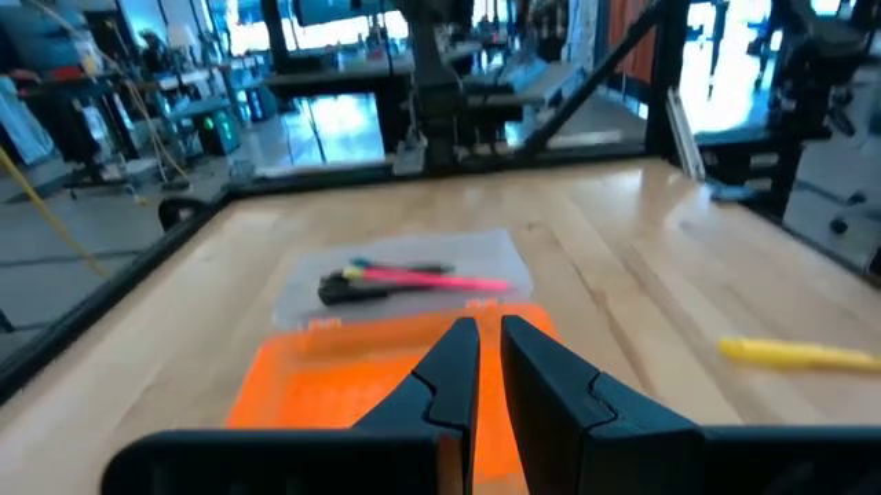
If the left side of the image is trimmed away right up to the gripper, is the yellow highlighter @ x=768, y=352 removed?
a) no
b) yes

a) no

Going by the picture, should the yellow highlighter @ x=768, y=352 be shifted left or right to make it less off-centre?
a) right
b) left

b) left

